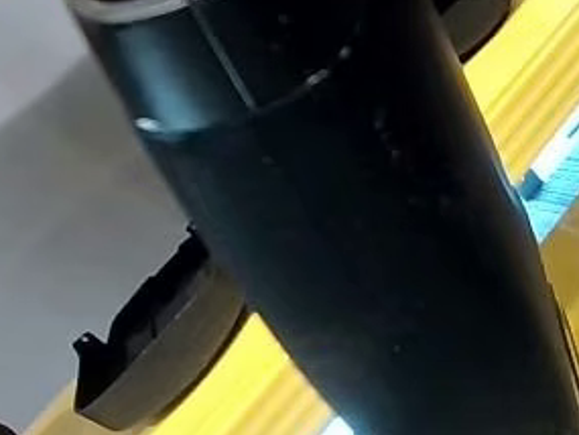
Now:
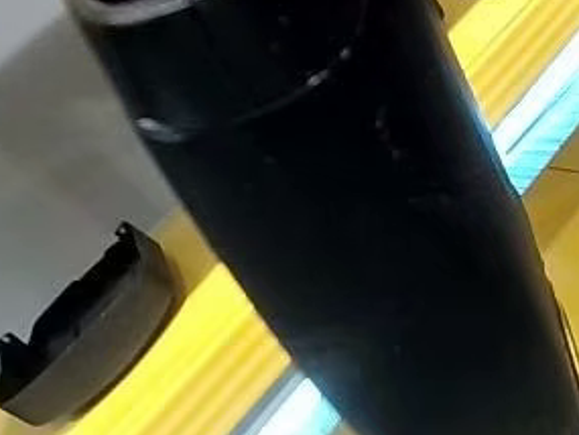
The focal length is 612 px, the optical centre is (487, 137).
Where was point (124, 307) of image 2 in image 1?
[196, 305]
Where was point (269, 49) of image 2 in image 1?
on the gripper
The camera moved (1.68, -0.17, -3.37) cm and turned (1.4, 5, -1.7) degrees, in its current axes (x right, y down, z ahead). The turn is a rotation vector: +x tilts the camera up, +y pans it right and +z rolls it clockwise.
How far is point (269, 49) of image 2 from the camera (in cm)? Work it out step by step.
Match in image 1: it moves with the camera, so can't triangulate
Depth by eye ≈ 5.3 cm
